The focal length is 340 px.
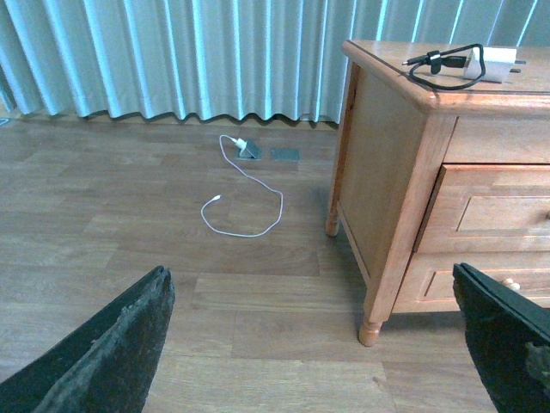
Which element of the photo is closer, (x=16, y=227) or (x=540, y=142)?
(x=540, y=142)

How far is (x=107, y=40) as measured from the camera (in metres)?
1.548

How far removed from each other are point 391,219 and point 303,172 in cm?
86.2

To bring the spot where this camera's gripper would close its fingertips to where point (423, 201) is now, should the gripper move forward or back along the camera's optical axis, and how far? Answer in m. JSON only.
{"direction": "forward", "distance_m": 0.382}

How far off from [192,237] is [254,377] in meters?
0.472

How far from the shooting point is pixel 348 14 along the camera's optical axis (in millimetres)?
1537

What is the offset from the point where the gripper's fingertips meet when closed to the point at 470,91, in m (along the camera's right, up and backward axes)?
(0.219, 0.161, -0.295)

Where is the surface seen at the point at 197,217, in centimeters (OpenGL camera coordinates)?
(-24.5, -1.8, -108.0)

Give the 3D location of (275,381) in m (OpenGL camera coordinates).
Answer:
(0.000, -0.314, -0.632)

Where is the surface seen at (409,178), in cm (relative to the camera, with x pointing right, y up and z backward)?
(18.3, 4.5, -46.7)

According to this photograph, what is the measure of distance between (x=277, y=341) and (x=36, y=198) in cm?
97.5

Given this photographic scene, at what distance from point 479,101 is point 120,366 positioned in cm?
44.6

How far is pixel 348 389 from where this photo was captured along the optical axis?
62.2 centimetres

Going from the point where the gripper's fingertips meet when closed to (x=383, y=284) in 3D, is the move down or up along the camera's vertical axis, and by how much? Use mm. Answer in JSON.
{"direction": "down", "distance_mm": 103}

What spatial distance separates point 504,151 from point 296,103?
4.623ft

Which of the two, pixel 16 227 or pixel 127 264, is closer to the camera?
pixel 127 264

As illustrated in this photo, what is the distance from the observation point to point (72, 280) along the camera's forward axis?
0.840 meters

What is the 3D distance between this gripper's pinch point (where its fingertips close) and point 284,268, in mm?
803

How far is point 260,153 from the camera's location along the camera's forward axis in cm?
151.3

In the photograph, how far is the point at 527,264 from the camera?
56.8 cm

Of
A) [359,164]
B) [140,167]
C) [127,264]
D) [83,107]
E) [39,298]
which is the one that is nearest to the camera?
[359,164]

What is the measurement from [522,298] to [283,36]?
1726 millimetres

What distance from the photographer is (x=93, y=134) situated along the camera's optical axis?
1657 mm

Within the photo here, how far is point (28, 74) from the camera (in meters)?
1.672

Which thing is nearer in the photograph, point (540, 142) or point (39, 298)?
point (540, 142)

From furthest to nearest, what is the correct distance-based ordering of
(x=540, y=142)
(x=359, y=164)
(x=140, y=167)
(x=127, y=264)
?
1. (x=140, y=167)
2. (x=127, y=264)
3. (x=359, y=164)
4. (x=540, y=142)

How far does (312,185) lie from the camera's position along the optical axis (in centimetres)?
127.7
